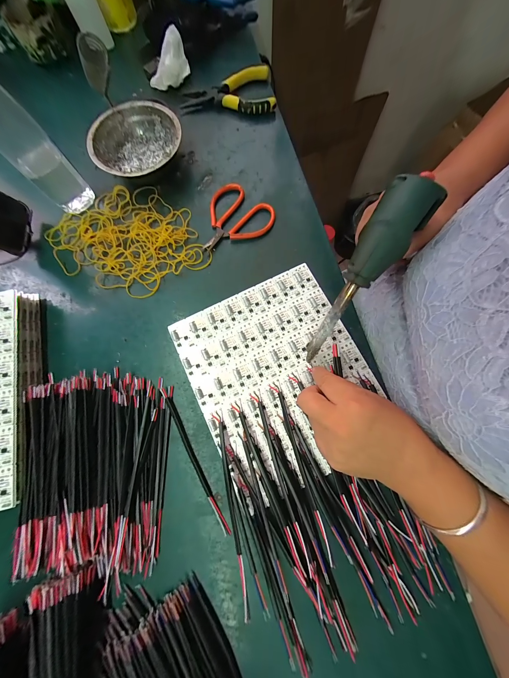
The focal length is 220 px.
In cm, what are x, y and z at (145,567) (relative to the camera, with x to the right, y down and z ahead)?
(-11.1, 23.3, 22.2)

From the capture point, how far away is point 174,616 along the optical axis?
20.8 cm

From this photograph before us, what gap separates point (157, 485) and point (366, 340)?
0.980 ft

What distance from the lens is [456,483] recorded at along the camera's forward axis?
17.2 centimetres

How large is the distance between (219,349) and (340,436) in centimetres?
16.3

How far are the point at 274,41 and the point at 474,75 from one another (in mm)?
650

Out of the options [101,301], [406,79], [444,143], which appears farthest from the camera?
[444,143]

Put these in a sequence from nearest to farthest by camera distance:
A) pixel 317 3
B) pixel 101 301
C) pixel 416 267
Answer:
pixel 416 267, pixel 101 301, pixel 317 3

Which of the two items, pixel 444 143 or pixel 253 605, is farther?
pixel 444 143

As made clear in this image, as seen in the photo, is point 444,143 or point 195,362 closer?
point 195,362

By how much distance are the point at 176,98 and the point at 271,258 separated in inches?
12.47

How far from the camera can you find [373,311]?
275mm

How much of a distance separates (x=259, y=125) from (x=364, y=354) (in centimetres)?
38.7

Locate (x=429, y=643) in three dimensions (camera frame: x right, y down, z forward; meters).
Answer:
(0.166, 0.289, 0.207)

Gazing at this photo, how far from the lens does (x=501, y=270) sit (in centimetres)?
14.6

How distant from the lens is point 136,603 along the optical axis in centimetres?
21.7

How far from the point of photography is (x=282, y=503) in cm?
23.1

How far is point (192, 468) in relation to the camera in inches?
9.69

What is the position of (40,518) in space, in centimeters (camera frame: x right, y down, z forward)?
(-20.8, 17.5, 21.1)

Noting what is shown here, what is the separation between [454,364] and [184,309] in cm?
28.0

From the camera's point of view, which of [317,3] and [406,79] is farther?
[406,79]

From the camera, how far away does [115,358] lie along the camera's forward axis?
0.276 meters

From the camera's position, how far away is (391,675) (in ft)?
0.670
